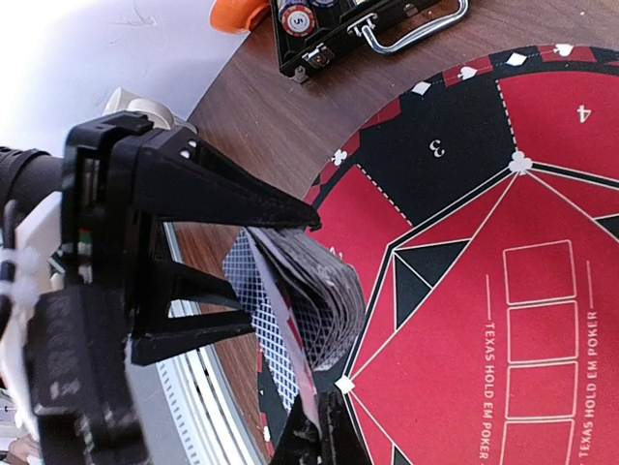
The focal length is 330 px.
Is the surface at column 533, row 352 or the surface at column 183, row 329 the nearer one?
surface at column 183, row 329

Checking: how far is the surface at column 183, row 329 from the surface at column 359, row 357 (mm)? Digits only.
148

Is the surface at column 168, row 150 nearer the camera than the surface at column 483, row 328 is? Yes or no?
Yes

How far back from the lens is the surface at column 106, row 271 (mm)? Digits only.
102

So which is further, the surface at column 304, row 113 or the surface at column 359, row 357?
surface at column 304, row 113

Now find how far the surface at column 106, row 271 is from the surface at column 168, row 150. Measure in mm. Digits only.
49

